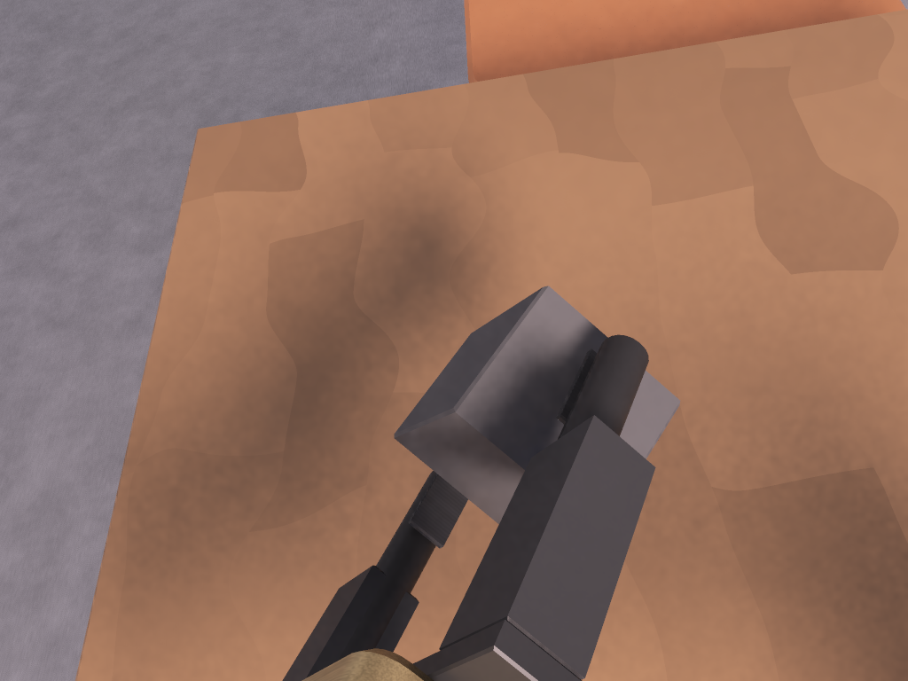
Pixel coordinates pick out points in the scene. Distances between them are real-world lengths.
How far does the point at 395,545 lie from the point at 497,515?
3.3 centimetres

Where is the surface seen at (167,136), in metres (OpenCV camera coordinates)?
(-0.563, -0.399, 1.748)

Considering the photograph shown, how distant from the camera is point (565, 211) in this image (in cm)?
52.3

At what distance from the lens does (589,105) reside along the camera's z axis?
0.581 meters

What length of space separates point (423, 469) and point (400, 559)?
0.173 metres

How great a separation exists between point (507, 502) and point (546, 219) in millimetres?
295

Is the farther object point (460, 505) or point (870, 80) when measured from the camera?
point (870, 80)

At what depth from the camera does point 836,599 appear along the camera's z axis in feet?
1.177

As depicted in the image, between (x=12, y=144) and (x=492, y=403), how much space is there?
6.195ft

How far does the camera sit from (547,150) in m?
0.560

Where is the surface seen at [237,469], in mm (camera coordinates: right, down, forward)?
(-109, 65, 447)

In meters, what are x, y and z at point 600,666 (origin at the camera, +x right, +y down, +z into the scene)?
(0.059, 0.131, 0.358)

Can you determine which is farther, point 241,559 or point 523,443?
point 241,559

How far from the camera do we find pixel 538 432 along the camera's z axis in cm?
22.6

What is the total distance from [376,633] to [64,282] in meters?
1.454

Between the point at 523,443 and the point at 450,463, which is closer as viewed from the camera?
the point at 523,443

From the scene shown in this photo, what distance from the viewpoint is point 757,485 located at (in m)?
0.395

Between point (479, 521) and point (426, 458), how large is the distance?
146 millimetres

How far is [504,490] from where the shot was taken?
0.247 meters

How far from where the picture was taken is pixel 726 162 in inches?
20.73

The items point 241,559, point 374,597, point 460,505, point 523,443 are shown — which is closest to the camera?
point 523,443

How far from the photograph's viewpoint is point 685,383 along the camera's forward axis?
17.12 inches

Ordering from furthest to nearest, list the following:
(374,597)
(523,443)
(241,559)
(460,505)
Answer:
(241,559) → (460,505) → (374,597) → (523,443)
